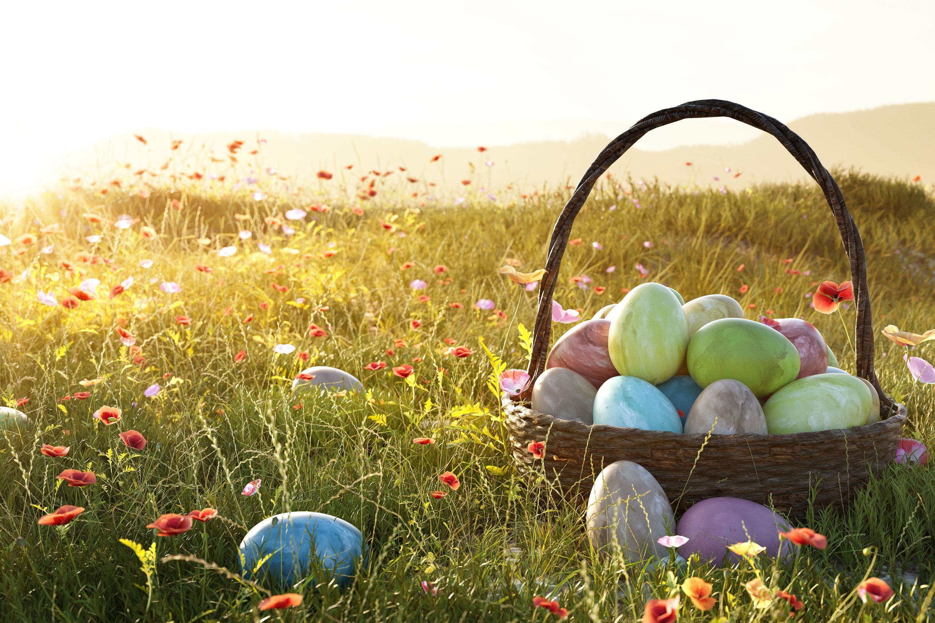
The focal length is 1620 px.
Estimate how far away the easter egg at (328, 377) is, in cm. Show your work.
Edge pixels: (292, 382), (362, 385)
Real span ≈ 6.3 cm
Span in the image = √((362 - 292)² + (385 - 382)²) = 70 px
Distance = focal length × real span / span in the image = 1620 × 6.3 / 70 = 145.8 cm
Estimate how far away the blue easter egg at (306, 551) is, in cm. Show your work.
Edge pixels: (239, 549), (362, 546)
Real span ≈ 8.6 cm
Span in the image = √((362 - 239)² + (549 - 546)²) = 123 px
Distance = focal length × real span / span in the image = 1620 × 8.6 / 123 = 113.3 cm
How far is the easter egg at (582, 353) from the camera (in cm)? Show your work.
Edge pixels: (545, 366), (614, 366)
Real span ≈ 5.7 cm
Span in the image = 614 - 545 = 69 px
Distance = focal length × real span / span in the image = 1620 × 5.7 / 69 = 133.8 cm
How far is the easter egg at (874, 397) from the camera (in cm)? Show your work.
Edge pixels: (864, 379), (871, 424)
Real span ≈ 3.6 cm
Span in the image = √((871 - 864)² + (424 - 379)²) = 46 px
Distance = focal length × real span / span in the image = 1620 × 3.6 / 46 = 126.8 cm
